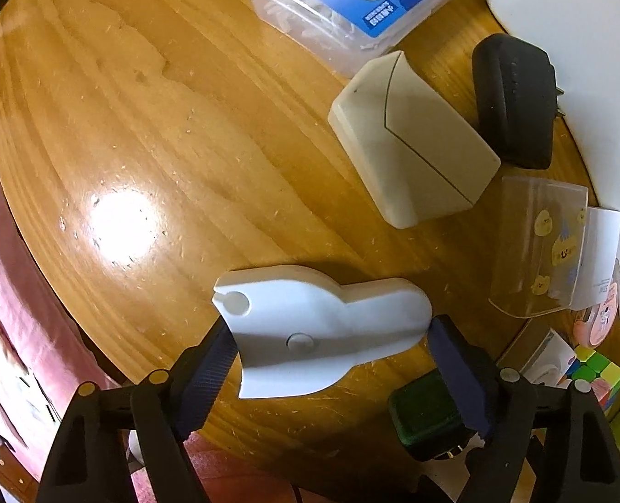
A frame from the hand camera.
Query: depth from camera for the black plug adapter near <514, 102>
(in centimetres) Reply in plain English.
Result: Maybe 20.0 centimeters.
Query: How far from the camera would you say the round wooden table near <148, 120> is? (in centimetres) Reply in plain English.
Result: About 25.0 centimeters.
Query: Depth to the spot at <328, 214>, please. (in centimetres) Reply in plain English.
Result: Close to 28.2 centimeters.
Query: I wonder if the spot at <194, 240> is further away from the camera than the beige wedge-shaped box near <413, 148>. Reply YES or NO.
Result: YES.
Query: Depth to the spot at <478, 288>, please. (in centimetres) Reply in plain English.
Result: 30.7 centimeters.
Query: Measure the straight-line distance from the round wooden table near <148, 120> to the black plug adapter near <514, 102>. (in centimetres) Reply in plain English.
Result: Around 39.2 centimeters, point to point.
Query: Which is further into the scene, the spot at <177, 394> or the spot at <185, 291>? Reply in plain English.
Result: My answer is the spot at <185, 291>.
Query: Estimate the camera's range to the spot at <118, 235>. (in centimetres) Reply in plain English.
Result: About 28.1 centimeters from the camera.
